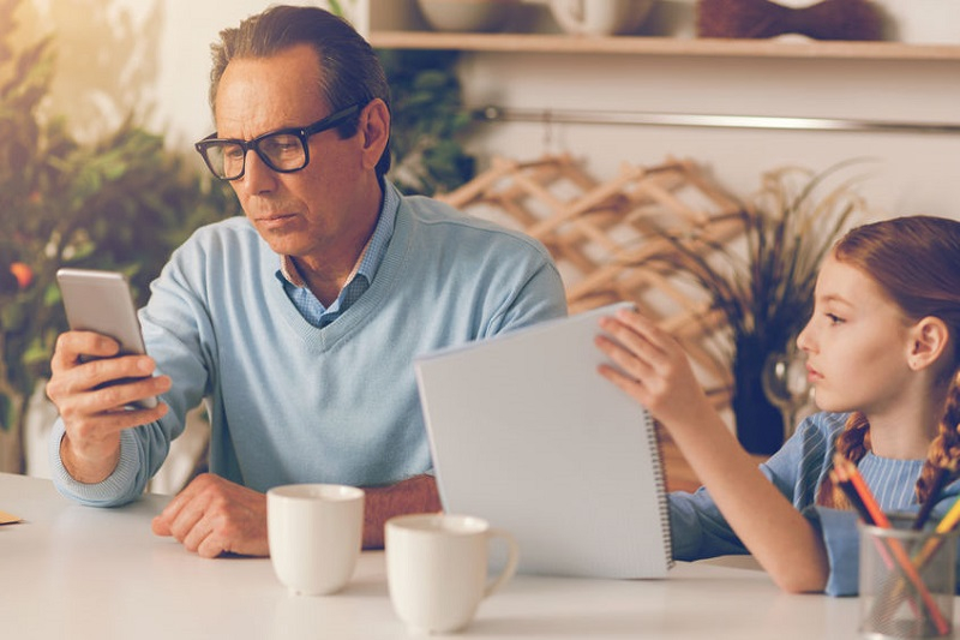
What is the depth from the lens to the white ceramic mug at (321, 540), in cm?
182.9
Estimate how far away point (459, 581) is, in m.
1.73
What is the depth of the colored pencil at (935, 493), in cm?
175.4
